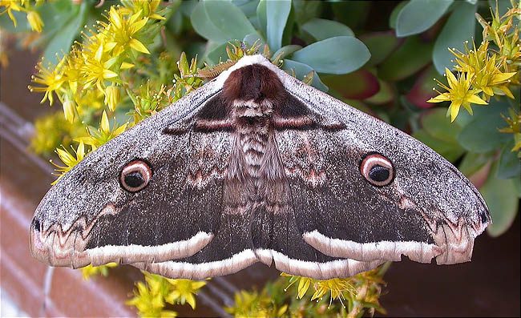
teleop here, will the yellow flower near (458, 94) fit between the pads at 3.4 centimeters open?
=> yes
Before the grasp: does the green leaf near (334, 55) fit within a 2.7 centimeters grip aperture?
=> yes
how long is the thing, the green leaf near (334, 55)
I need it in cm.
=> 2.4
Along whichever side is longest, how long is the moth near (260, 190) (cm)?
=> 12.5
